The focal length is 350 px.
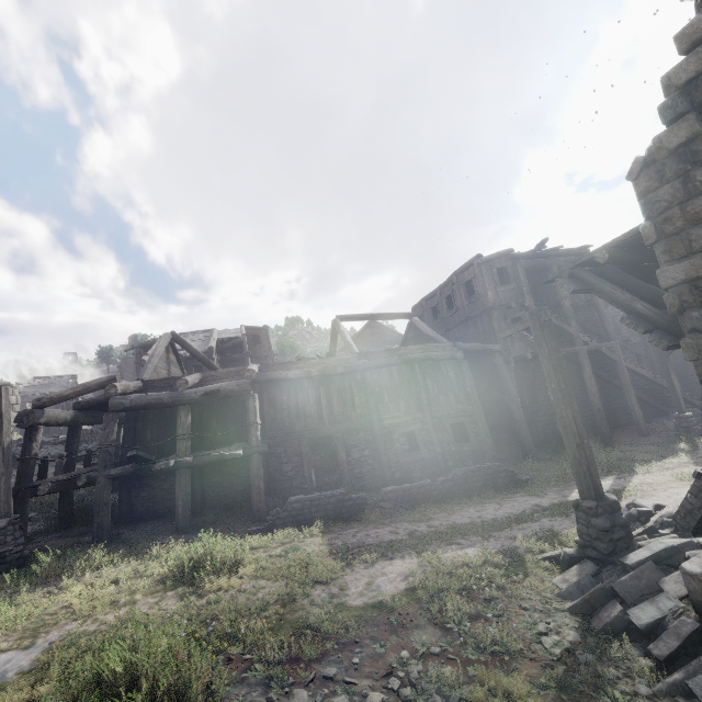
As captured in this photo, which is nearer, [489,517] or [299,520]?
[489,517]

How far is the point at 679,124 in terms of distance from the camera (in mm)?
5492

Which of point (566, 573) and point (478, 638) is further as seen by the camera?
point (566, 573)

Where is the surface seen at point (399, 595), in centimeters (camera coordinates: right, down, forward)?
(83, 413, 593)

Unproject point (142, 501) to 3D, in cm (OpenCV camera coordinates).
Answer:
(-766, 553, 1288)

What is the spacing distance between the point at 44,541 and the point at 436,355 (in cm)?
1590

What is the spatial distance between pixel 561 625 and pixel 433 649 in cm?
185

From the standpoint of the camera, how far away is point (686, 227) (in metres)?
5.62

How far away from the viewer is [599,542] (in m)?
5.98

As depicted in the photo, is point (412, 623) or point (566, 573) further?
point (566, 573)

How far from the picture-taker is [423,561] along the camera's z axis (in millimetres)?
6762

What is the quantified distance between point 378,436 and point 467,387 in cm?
485

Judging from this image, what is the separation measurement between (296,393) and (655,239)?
40.1 feet

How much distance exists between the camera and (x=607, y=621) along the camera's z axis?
462 cm

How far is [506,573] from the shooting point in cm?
639

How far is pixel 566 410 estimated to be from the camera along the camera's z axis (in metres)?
6.43

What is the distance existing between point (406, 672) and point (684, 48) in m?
9.63

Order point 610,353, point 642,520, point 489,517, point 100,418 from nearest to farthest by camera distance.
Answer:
point 642,520 < point 489,517 < point 100,418 < point 610,353

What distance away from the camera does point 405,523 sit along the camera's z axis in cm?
939

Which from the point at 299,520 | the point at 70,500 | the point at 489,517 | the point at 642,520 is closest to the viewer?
the point at 642,520

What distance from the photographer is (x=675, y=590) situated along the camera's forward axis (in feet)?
15.0

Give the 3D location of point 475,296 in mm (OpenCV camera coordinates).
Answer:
(6789, -2961, 19141)

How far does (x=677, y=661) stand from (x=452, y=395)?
40.5 feet
